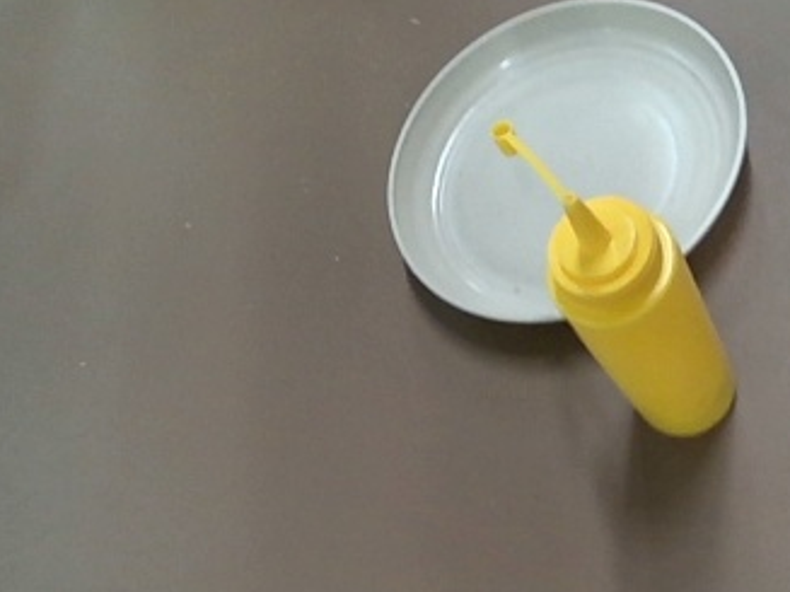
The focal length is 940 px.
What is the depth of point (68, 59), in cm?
71.7
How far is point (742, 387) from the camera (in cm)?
43.4
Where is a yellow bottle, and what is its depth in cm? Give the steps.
Pixel: (622, 283)
Endpoints: (555, 300), (674, 241)
Apparent size = √((674 - 555)² + (300 - 241)²) = 133 px
Physical size ≈ 4.5 cm
Depth = focal length × physical size / apparent size = 940 × 4.5 / 133 = 31.8 cm
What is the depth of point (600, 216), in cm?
31.6
